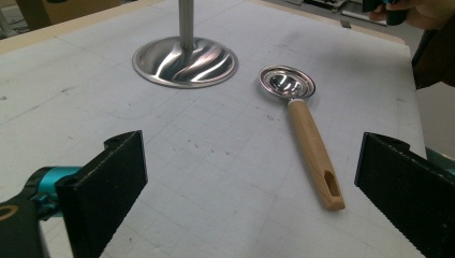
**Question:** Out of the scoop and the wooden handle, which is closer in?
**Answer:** That would be the wooden handle.

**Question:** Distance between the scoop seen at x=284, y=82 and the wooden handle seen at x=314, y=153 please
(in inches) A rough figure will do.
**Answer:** Roughly 5 inches in a straight line.

